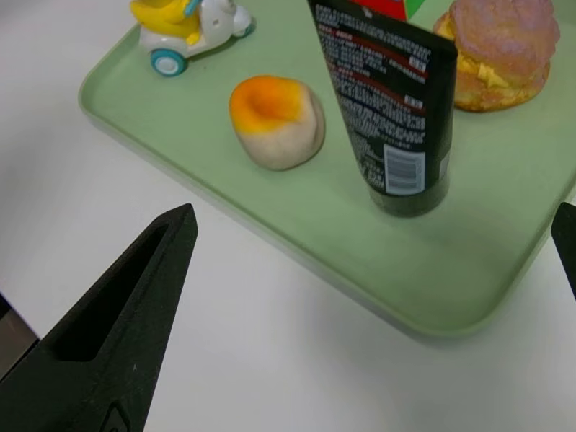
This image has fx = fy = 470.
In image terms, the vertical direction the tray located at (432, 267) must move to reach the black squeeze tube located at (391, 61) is up.
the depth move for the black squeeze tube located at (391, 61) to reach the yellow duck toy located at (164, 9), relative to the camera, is farther
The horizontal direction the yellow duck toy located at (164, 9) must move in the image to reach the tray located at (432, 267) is right.
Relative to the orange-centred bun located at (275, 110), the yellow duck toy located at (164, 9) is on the left in the image.
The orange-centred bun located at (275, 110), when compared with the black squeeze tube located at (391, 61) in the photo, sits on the left.
